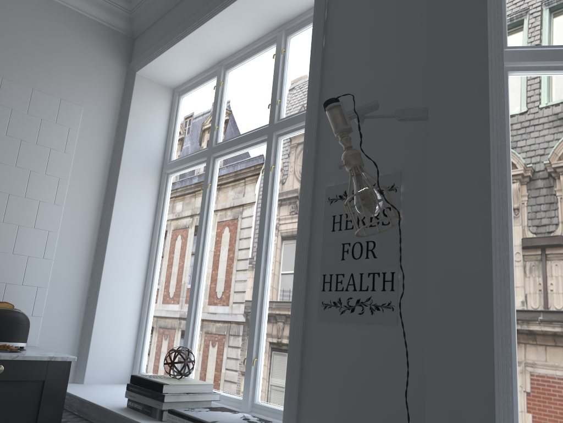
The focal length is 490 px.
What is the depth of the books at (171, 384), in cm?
224.5
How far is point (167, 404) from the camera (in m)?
2.209
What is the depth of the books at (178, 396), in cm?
223.0
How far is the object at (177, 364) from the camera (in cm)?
229.8
